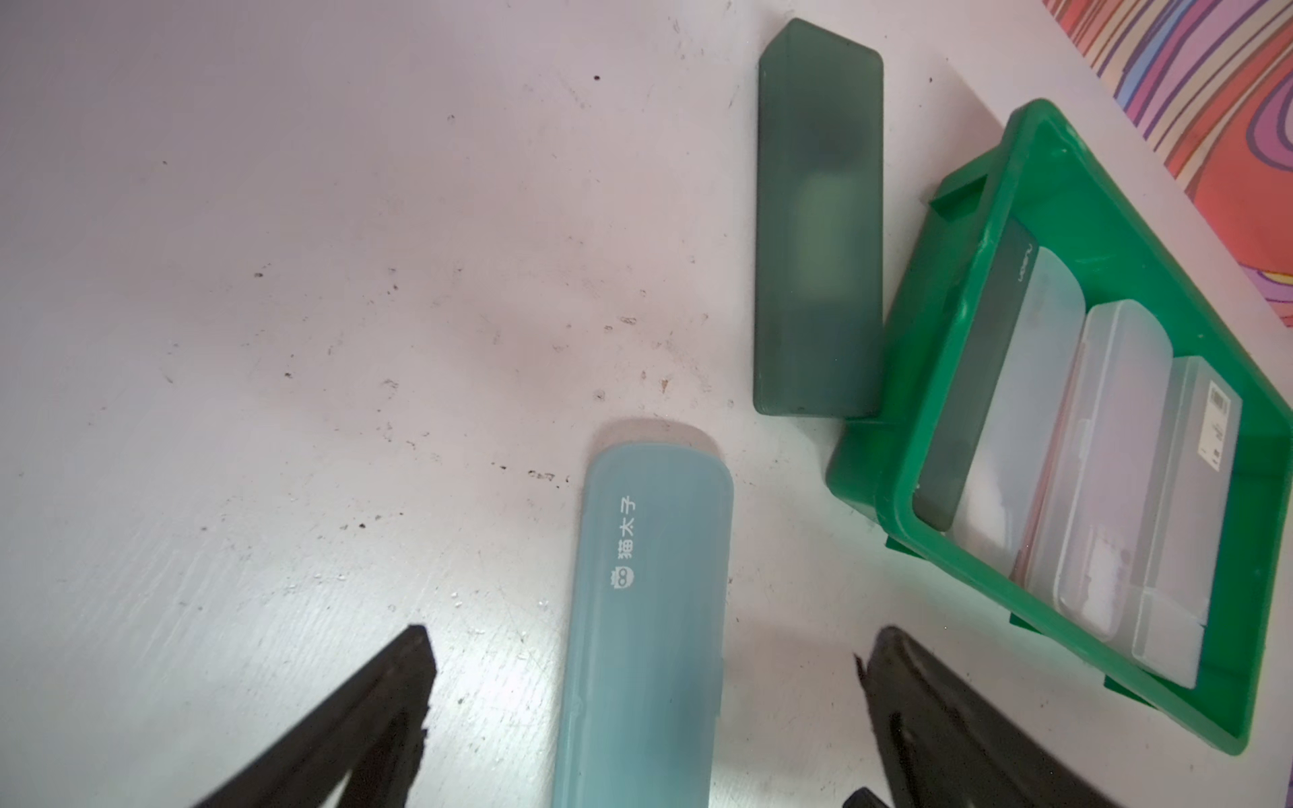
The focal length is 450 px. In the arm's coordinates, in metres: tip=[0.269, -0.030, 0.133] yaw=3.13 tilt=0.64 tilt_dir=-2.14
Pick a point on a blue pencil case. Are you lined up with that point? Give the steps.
Blue pencil case: at (650, 629)
Where the gripper would land if it went straight down: (551, 531)
Offset right in the picture ≈ 0.042 m
Offset up in the picture ≈ -0.042 m
Picture right, in the arm's axes = (cos(yaw), sin(yaw)) = (cos(3.13), sin(3.13)) = (-1.000, 0.012)
Picture up, in the arm's axes = (-sin(yaw), cos(yaw)) = (-0.012, -1.000)
Move = offset right × picture right + offset up × picture up = 0.042 × (-1.000, 0.012) + (-0.042) × (-0.012, -1.000) = (-0.041, 0.043) m
Goal = tip + move = (0.269, -0.030) + (-0.041, 0.043) = (0.228, 0.013) m
Length of the move = √((-0.041)² + 0.043²) = 0.059 m
Lined up (within 0.02 m)? 0.059 ≥ 0.02, so no
